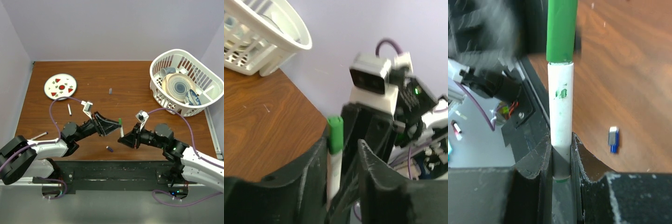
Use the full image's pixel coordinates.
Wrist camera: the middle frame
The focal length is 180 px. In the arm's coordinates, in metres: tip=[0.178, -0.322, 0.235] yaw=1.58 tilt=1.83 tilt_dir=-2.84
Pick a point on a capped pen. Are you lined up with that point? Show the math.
Capped pen: at (334, 170)
Spot straight below the gripper: (342, 143)
Error right in the image ≈ 0.015 m (measured parallel to the ground, though from here the point appears left of the landing spot)
Error up in the image ≈ -0.002 m
Image right, in the arm's axes = (cos(yaw), sin(yaw)) = (cos(1.58), sin(1.58)) = (-0.009, 1.000)
Image up, in the arm's axes = (-sin(yaw), cos(yaw)) = (-1.000, -0.009)
Move = error right · image right + error up · image up = 0.015 · (-0.009, 1.000) + (-0.002) · (-1.000, -0.009) = (0.002, 0.015) m
New position = tip + move = (0.178, -0.322) + (0.002, 0.015) = (0.180, -0.307) m
Distance to move = √(0.002² + 0.015²) = 0.015 m
Lined up (within 0.02 m)? 0.015 < 0.02, so yes
